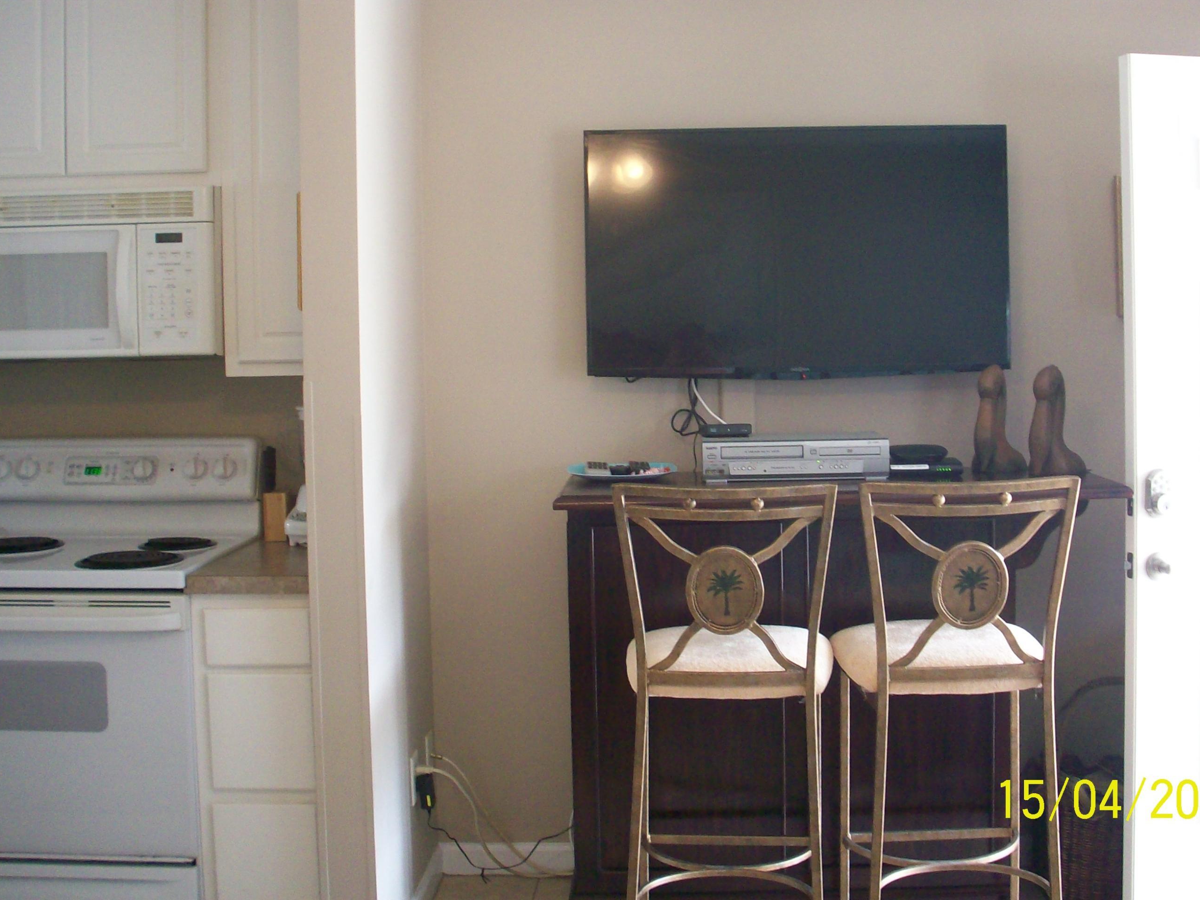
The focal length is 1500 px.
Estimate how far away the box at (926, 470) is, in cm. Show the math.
Edges: (890, 468), (963, 468)
Real size ~ 18.0 cm
Size in pixels = 963 - 890 = 73 px
Distance from the camera = focal length * real size / size in pixels = 1500 * 18.0 / 73 = 369.9 cm
